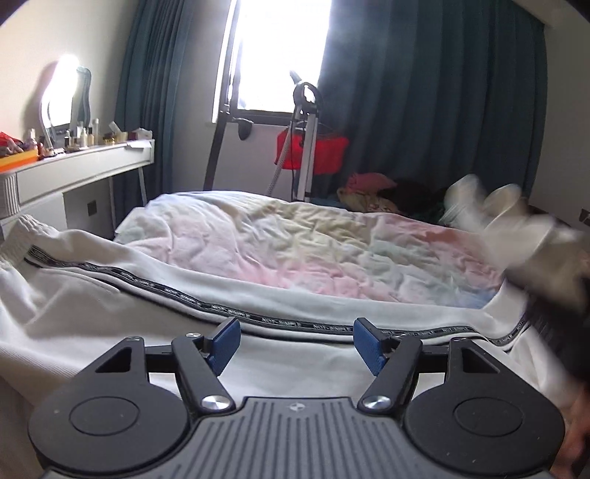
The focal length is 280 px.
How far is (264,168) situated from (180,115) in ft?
2.609

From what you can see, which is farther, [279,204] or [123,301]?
[279,204]

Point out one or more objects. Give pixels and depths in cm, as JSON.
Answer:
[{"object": "clothes steamer stand", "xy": [306, 140], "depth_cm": 116.6}, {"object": "crumpled pastel duvet", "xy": [313, 243], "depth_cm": 56.4}, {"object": "white dressing table", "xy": [74, 170], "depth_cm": 92.0}]

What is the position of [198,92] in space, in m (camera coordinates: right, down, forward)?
(-0.720, -1.210, 1.667)

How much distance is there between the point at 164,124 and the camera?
5.528 ft

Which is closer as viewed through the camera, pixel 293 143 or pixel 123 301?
pixel 123 301

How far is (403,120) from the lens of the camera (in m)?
1.502

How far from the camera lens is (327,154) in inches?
51.91

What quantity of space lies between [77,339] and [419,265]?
22.76 inches

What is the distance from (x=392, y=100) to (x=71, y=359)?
184.4 centimetres

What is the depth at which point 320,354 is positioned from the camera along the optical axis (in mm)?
280

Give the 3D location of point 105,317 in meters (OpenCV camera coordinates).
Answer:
(-0.188, 0.059, 0.219)

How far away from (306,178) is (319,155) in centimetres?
18.6

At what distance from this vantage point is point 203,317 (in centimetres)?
26.5

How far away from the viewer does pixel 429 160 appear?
1577 millimetres

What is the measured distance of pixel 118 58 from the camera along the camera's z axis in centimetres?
137.3

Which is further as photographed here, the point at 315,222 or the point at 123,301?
the point at 315,222

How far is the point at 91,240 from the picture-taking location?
0.938ft
